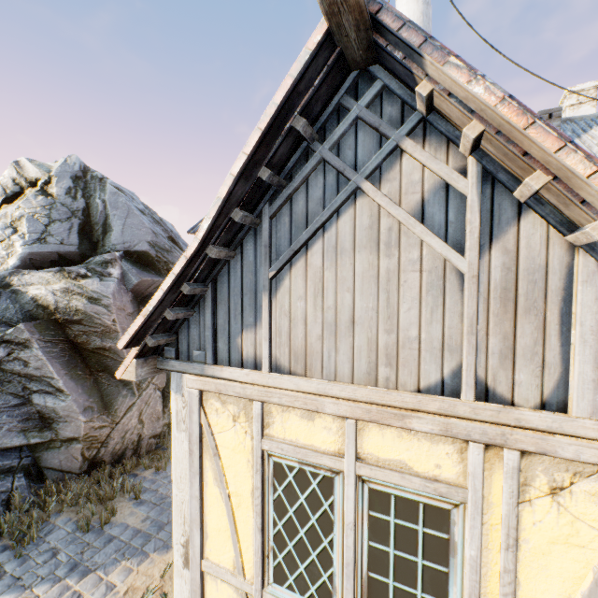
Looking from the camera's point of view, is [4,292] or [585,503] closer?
[585,503]

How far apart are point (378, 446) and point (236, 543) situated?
1.82 meters

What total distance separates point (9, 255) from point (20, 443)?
3717 mm

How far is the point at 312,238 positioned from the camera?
8.22ft

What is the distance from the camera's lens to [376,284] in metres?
2.30

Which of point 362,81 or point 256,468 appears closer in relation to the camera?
point 362,81

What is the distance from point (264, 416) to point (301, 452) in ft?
1.47

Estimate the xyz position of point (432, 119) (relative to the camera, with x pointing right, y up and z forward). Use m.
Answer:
(0.92, 1.24, 2.06)

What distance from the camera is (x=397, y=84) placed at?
2.15m

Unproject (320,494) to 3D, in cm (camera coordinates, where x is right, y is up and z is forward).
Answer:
(18, -166, 254)

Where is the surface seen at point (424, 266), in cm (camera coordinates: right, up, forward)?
(91, 23, 216)

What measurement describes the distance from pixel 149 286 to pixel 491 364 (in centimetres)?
745

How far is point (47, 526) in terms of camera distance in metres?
4.85

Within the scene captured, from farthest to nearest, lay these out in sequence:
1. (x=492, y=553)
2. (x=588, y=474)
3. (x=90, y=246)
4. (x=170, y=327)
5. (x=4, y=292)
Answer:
(x=90, y=246) > (x=4, y=292) > (x=170, y=327) > (x=492, y=553) > (x=588, y=474)

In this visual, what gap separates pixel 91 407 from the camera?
234 inches

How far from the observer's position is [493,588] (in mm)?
2027

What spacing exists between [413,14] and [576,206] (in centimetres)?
828

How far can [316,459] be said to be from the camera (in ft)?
8.20

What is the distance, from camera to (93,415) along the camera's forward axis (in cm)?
595

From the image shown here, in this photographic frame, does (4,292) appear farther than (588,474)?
Yes

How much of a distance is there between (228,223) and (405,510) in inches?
105

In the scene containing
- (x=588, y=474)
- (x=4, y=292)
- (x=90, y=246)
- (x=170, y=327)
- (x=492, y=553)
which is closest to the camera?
(x=588, y=474)

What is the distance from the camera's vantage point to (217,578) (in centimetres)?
304
